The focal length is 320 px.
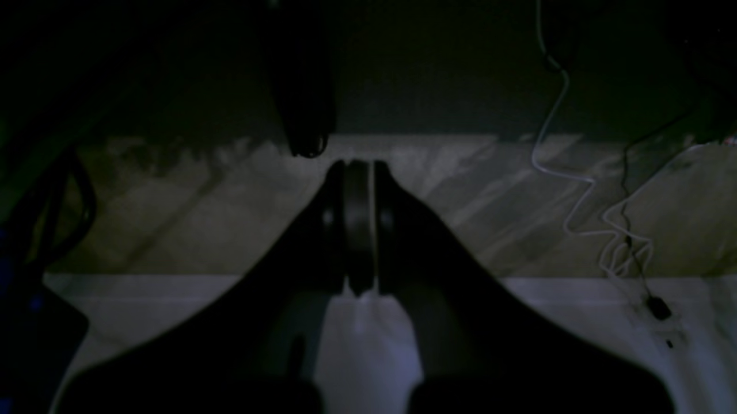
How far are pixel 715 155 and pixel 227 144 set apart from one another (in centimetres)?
125.4

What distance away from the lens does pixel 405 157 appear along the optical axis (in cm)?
77.5

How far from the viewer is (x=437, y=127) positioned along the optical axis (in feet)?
2.379

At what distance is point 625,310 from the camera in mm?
1145

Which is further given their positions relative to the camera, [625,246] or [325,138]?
[625,246]

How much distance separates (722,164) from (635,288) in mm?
553

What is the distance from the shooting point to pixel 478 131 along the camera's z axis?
0.737 metres

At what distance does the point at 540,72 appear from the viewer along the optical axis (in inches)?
25.47

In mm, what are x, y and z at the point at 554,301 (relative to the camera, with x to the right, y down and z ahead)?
(677, 346, 1154)

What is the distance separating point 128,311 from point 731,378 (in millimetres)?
2129

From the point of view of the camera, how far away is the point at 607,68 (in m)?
0.644

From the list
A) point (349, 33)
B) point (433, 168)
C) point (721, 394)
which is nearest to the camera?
point (349, 33)

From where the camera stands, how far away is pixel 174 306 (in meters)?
1.150

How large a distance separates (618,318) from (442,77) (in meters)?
1.116

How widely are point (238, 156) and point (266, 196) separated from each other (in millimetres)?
142

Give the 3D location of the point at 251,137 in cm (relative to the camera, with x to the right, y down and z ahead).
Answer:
(-28.5, -16.9, 76.2)

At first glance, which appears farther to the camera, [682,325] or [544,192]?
[682,325]

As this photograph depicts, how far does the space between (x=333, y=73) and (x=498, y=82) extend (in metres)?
0.343

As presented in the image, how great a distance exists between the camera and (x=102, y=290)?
1.158 m

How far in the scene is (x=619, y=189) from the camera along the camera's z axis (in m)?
0.879

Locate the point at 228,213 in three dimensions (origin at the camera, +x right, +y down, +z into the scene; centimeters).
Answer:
(-42.0, 1.7, 94.3)

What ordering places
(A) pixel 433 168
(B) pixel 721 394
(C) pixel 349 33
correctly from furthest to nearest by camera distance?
(B) pixel 721 394, (A) pixel 433 168, (C) pixel 349 33

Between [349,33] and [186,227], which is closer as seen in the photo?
[349,33]
